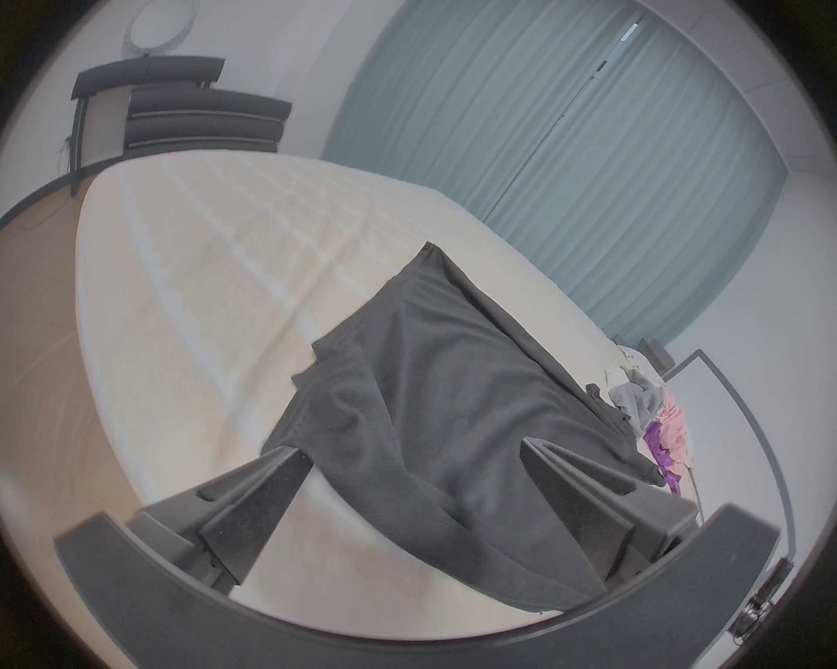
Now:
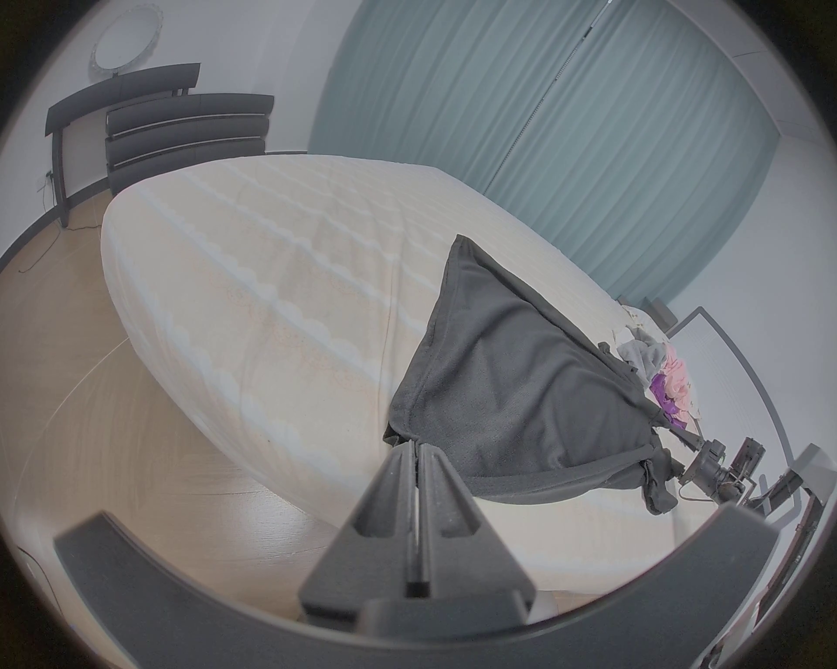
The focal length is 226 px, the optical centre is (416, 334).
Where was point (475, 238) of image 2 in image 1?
[451, 253]
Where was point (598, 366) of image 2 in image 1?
[582, 413]
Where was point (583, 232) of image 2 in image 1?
[582, 267]
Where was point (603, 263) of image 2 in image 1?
[602, 301]
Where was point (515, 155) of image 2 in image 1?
[519, 184]
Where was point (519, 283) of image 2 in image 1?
[492, 305]
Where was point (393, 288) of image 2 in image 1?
[308, 291]
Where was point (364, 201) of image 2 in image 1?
[328, 202]
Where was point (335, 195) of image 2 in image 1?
[298, 193]
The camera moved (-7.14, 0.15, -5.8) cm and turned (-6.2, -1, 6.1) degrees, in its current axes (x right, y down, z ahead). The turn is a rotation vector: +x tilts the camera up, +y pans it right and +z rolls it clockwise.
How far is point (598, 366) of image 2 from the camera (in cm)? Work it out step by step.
Same point in image 1: (582, 413)
Lens distortion: too large to triangulate
Estimated depth: about 35.0 cm
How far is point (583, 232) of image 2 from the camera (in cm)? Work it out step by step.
Same point in image 1: (582, 267)
Lens distortion: too large to triangulate
Estimated depth: about 125.7 cm
